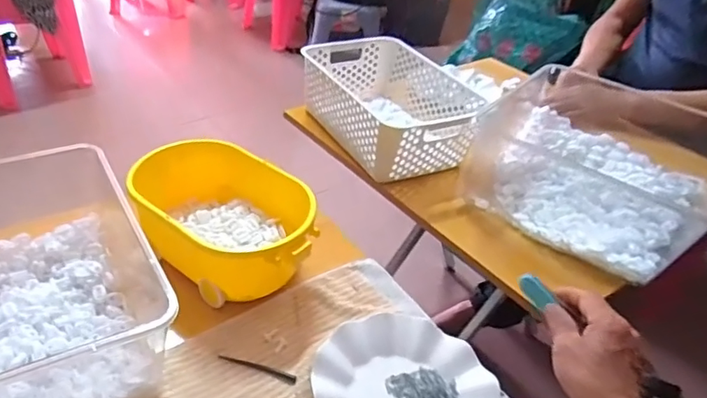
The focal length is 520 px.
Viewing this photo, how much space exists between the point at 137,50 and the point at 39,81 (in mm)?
489

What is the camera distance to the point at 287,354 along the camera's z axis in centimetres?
54.8

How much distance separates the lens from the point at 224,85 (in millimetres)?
2367

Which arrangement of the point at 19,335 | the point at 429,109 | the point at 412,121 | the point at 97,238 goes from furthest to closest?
the point at 429,109 → the point at 412,121 → the point at 97,238 → the point at 19,335

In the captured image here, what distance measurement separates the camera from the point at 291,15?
2.517 m

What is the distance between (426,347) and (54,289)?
1.383ft

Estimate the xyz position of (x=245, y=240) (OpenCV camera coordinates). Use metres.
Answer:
(-0.138, 0.053, 0.633)

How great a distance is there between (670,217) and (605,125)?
352mm

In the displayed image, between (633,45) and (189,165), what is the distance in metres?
1.154

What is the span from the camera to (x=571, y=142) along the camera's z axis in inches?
36.62

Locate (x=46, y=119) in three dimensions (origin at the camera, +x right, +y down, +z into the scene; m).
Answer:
(-1.247, -0.327, 1.949)

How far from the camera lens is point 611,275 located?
73.8 centimetres

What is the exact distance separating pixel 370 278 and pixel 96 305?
33.3 centimetres

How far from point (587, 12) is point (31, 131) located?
2006mm

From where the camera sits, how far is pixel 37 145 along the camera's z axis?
191.2 cm

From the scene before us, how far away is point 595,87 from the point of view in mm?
1111

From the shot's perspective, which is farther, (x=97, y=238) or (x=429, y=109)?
(x=429, y=109)

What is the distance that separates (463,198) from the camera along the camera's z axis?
0.853 m

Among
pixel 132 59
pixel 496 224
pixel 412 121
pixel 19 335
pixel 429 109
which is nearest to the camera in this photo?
pixel 19 335

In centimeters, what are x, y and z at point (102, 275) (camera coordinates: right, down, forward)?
(-28.8, 8.7, 54.8)

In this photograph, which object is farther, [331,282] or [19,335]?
[331,282]

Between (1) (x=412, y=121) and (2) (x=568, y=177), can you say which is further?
(1) (x=412, y=121)

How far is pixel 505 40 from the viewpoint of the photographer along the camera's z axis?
1.578 metres
